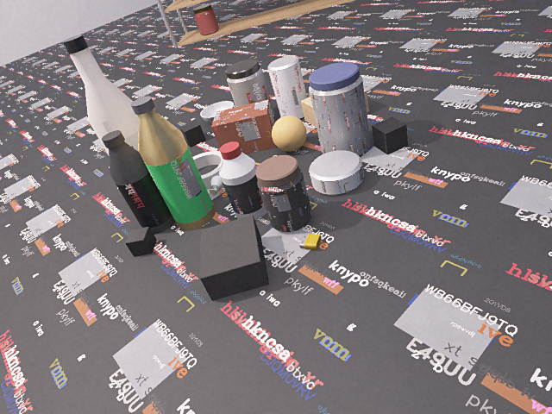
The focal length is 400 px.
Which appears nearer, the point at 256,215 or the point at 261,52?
the point at 256,215

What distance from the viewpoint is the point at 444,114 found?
74.2cm

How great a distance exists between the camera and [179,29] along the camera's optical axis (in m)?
2.02

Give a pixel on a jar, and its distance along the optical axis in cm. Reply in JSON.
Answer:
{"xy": [284, 193], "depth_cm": 54.2}

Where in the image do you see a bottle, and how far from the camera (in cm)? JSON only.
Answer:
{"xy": [136, 184], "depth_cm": 61.5}

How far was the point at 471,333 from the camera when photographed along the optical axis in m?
0.40

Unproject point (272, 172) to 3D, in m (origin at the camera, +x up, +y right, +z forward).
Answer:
(0.046, -0.005, 0.543)

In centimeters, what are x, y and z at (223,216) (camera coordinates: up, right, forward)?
(-1.6, -8.6, 66.3)

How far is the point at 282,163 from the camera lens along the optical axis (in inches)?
21.87

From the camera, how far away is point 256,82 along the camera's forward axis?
839 mm

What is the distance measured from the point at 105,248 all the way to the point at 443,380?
1.788 ft

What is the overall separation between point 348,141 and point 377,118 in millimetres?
158

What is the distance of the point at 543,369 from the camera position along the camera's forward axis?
14.09 inches

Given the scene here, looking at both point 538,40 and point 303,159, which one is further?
point 538,40

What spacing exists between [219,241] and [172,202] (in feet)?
0.43

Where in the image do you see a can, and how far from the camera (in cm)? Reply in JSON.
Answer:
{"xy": [288, 85], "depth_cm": 82.4}

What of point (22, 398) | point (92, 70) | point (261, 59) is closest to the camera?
point (22, 398)

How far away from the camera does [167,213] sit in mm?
669

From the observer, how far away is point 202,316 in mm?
506

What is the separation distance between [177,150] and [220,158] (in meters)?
0.20
